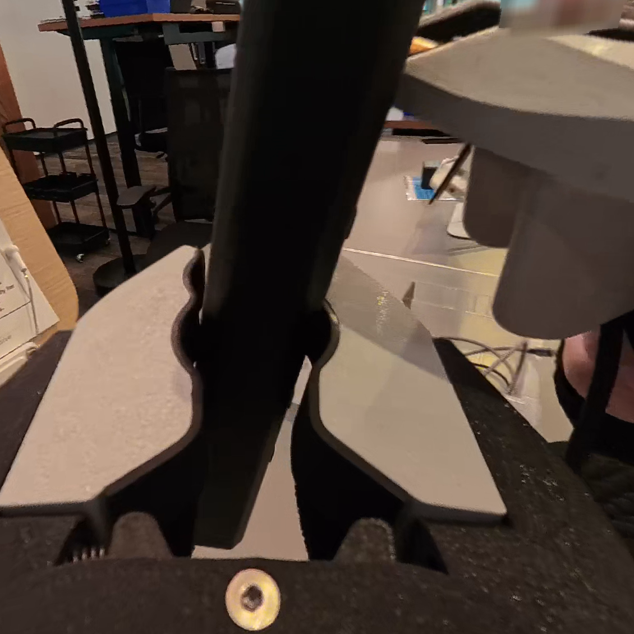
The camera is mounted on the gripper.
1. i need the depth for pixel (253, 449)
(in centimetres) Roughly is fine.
11cm.
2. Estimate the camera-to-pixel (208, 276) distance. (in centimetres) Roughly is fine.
9cm.
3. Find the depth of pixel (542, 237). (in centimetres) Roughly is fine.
9cm.
